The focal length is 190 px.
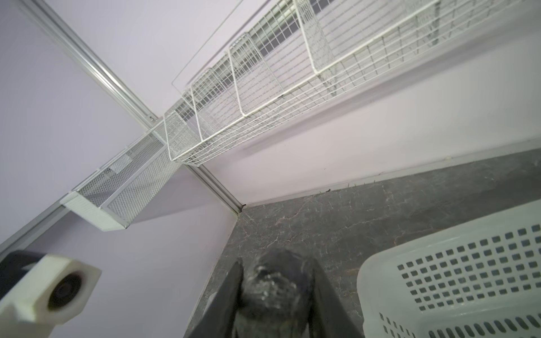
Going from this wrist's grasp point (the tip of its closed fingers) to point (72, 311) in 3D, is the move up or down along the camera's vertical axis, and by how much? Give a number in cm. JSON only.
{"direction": "down", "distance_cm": 4.0}

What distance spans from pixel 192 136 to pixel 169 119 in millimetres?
67

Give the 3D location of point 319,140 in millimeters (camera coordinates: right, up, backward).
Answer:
(113, 52, -469)

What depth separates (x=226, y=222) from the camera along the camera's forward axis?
0.726 m

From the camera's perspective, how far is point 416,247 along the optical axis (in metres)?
0.216

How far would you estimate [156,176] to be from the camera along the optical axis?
42.5 cm

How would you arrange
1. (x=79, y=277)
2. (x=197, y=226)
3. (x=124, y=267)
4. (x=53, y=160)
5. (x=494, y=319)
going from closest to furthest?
(x=79, y=277) → (x=494, y=319) → (x=53, y=160) → (x=124, y=267) → (x=197, y=226)

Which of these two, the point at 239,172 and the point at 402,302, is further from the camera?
the point at 239,172

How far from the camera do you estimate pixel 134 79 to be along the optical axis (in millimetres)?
508

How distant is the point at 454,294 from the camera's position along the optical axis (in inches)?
8.94

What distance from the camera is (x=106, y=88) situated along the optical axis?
525 mm

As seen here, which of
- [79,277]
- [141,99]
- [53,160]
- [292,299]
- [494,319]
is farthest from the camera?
[141,99]

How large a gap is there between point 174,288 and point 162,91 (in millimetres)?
510

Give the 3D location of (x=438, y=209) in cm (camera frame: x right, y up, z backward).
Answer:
(28.2, -7.5, -32.5)

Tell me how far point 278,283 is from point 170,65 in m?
0.504

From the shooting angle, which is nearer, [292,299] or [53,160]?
[292,299]

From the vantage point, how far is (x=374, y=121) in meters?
0.397

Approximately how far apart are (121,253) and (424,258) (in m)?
0.615

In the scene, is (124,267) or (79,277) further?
(124,267)

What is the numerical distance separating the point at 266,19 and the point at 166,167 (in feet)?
1.180

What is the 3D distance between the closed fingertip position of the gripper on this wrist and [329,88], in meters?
0.206

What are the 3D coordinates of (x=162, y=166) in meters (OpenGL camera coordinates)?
(-0.258, -0.009, -0.440)

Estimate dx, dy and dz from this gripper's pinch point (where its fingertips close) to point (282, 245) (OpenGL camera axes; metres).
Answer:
(0.024, -0.146, -0.386)

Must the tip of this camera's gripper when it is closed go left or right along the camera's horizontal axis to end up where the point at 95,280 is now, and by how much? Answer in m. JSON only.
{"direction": "left", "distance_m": 0.128}

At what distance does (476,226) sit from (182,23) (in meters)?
0.527

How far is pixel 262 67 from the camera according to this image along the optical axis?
379 millimetres

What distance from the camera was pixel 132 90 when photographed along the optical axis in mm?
541
